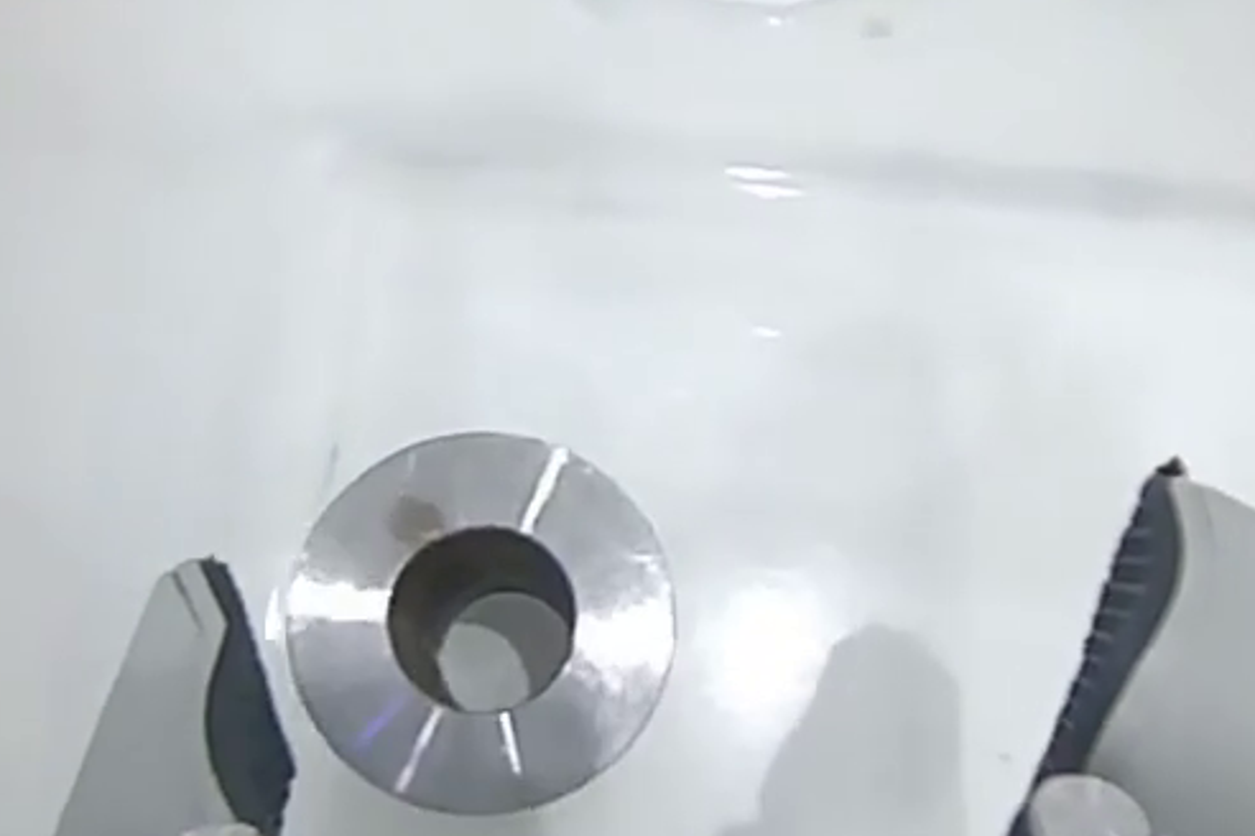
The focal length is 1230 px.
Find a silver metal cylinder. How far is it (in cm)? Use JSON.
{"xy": [480, 612], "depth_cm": 12.6}
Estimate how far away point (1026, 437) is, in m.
0.179
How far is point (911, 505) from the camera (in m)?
0.176
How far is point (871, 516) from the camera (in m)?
0.176
